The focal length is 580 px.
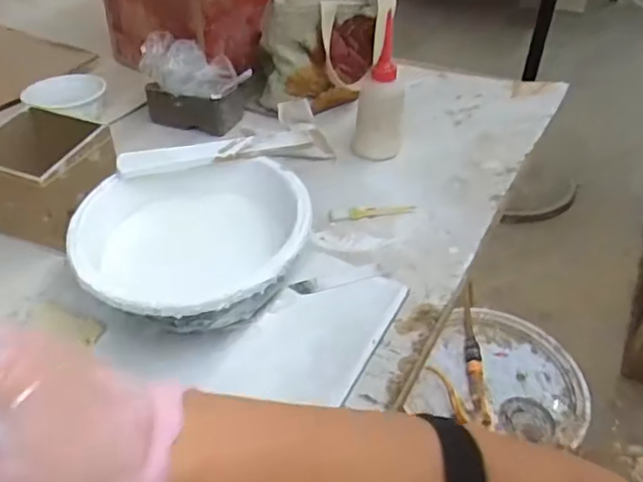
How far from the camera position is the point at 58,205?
576 millimetres

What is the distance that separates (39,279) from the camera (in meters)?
0.602

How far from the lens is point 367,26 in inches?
31.34

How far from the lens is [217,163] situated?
23.60 inches

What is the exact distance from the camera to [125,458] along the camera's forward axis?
22.5cm

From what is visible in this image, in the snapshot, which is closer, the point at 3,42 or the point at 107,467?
the point at 107,467

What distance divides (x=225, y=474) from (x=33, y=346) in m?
0.096

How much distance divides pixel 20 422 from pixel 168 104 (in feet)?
2.134

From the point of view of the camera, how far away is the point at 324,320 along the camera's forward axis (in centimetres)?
54.5

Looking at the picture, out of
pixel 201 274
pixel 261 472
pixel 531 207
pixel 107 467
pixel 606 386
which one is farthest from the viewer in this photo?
pixel 531 207

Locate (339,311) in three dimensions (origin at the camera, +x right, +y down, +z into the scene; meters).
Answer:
(0.016, 0.066, 0.551)

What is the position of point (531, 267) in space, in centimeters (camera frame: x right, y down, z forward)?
(61.1, 7.7, 176.0)

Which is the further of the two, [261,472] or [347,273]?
[347,273]

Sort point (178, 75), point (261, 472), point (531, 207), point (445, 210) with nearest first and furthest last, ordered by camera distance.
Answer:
point (261, 472), point (445, 210), point (178, 75), point (531, 207)

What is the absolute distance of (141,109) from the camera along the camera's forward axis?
2.824 ft

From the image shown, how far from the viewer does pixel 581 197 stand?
5.518 ft

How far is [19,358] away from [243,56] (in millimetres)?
753

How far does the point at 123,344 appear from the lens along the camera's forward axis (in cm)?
51.7

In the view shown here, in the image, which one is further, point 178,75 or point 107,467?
point 178,75

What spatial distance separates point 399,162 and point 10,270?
47.9 centimetres

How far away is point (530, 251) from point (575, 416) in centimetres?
91.3

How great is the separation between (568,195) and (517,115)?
995 mm

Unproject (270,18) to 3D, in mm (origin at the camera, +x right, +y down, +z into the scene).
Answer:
(-68, -300, 779)
